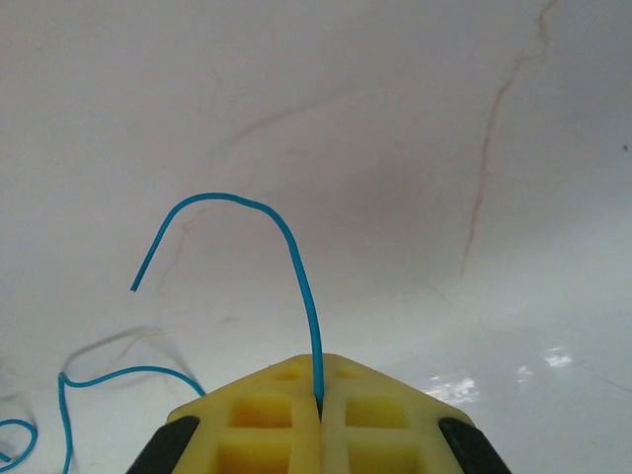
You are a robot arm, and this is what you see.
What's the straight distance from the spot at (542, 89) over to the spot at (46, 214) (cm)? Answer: About 19.0 centimetres.
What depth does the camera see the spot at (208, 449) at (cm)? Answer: About 5.7 centimetres.
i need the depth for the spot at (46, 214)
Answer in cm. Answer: About 15.7 centimetres.
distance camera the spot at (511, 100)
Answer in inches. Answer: About 5.0 inches.
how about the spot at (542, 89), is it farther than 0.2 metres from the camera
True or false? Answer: False.
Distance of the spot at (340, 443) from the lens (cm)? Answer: About 5.7 centimetres.
